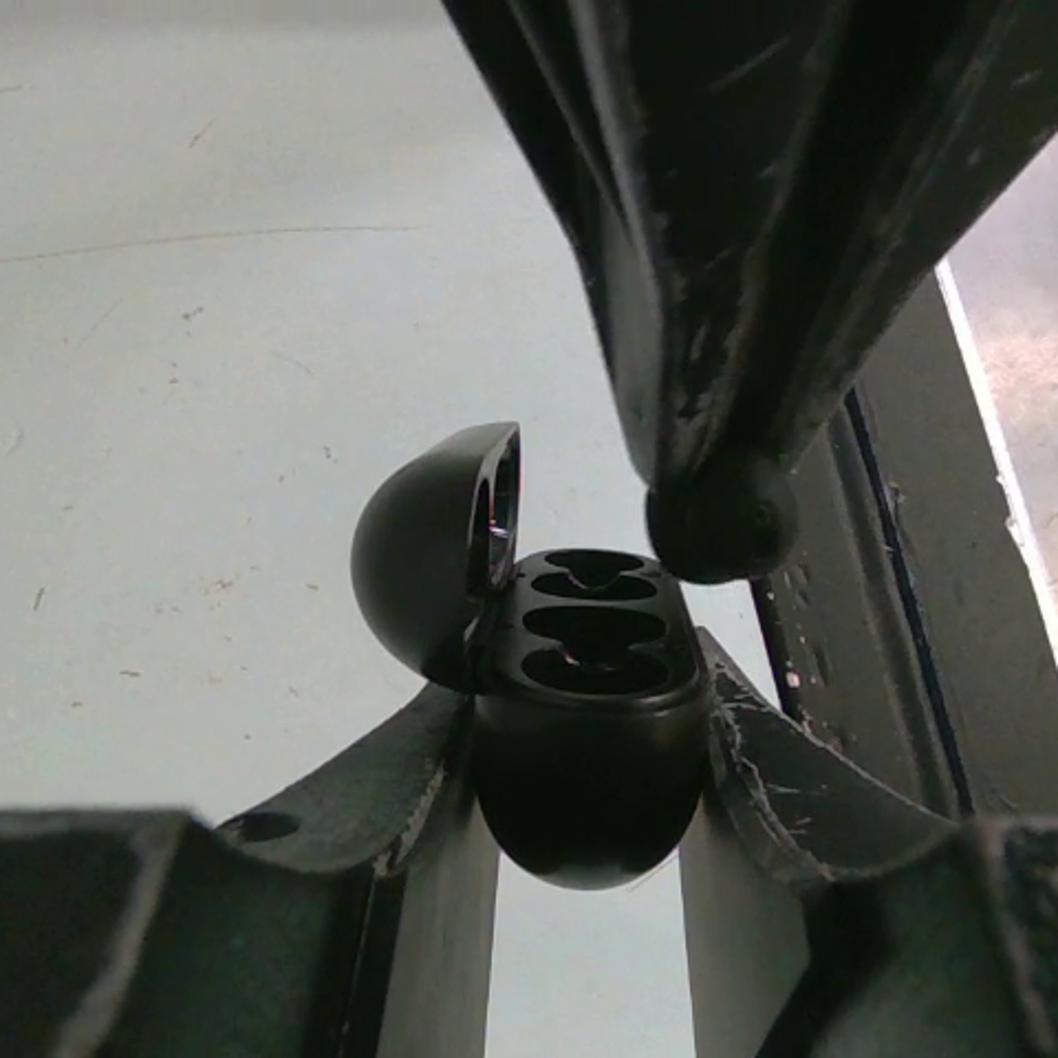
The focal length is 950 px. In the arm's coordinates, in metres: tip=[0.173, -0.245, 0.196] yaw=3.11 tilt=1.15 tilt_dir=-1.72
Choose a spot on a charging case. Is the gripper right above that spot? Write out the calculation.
Charging case: at (589, 660)
Going straight down, the gripper lands at: (598, 651)
Offset right in the picture ~ -0.011 m
Offset up in the picture ~ -0.006 m
Picture right, in the arm's axes = (cos(yaw), sin(yaw)) = (cos(3.11), sin(3.11)) = (-1.000, 0.032)
Picture up, in the arm's axes = (-sin(yaw), cos(yaw)) = (-0.032, -1.000)
Move = offset right * picture right + offset up * picture up = -0.011 * (-1.000, 0.032) + (-0.006) * (-0.032, -1.000) = (0.011, 0.006) m
New position = tip + move = (0.173, -0.245) + (0.011, 0.006) = (0.184, -0.239) m
Length of the move = sqrt(0.011**2 + 0.006**2) = 0.013 m
Lined up (within 0.02 m)? 0.013 < 0.02, so yes
